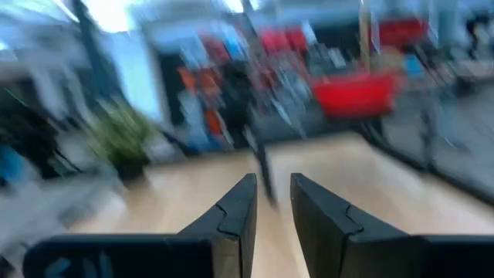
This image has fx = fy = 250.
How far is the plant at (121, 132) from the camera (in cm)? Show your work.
Actual size ≈ 14.9 cm
Opposite edges: (107, 160), (134, 109)
Size in pixels = √((134 − 107)² + (160 − 109)²) = 58 px
Depth = focal length × actual size ÷ size in pixels = 250 × 14.9 ÷ 58 = 64.2 cm
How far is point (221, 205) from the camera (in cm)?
7.4
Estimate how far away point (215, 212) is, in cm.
6.9
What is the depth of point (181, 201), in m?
0.508
